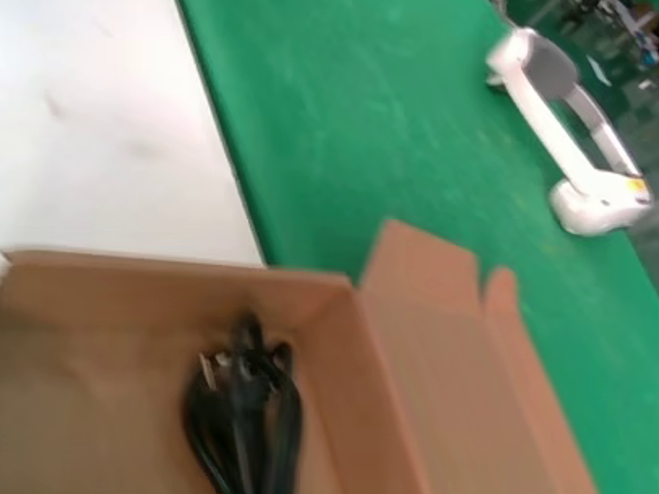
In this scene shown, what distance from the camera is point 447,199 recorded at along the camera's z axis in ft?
1.83

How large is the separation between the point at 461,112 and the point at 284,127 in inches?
10.49

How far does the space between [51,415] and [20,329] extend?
0.125ft

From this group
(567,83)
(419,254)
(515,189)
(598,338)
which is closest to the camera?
(419,254)

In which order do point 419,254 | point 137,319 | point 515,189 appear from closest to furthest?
point 137,319 < point 419,254 < point 515,189

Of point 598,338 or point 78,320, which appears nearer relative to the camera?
point 78,320

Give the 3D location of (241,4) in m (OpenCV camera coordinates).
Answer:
(-0.066, -0.186, 0.517)

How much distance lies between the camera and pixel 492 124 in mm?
702

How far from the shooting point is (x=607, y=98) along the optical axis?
162.16 inches

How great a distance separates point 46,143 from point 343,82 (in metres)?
0.27

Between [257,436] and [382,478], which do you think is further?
[382,478]

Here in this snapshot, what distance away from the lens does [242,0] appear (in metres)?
0.52

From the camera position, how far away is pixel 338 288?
35.0cm

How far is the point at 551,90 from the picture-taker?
780mm

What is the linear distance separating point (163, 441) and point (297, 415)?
6.3 cm

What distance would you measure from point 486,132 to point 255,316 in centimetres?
44.7

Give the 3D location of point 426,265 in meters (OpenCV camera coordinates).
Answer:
(0.064, 0.012, 0.416)

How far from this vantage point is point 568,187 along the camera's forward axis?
65.1cm

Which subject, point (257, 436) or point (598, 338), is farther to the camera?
point (598, 338)

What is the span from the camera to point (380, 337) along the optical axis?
346 mm

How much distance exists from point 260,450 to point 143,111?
222 millimetres

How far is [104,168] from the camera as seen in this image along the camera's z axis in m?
0.36

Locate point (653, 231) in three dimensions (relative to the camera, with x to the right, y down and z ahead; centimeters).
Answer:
(175.8, -9.1, 329.1)
